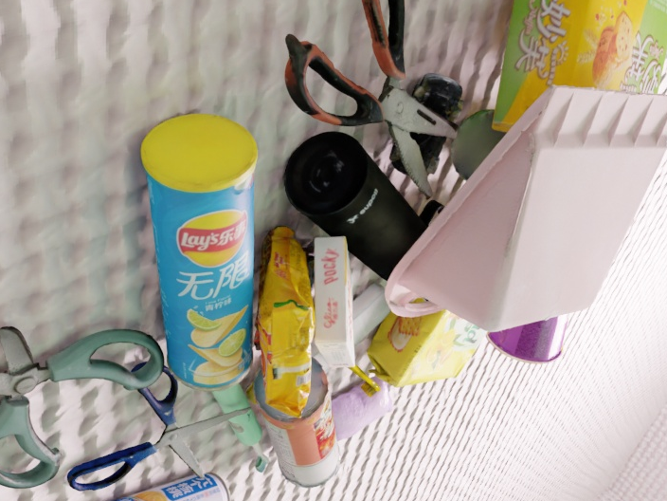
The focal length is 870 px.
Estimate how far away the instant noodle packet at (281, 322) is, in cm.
68.2
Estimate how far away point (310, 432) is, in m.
0.84
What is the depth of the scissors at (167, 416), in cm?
74.7
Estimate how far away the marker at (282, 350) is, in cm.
83.8
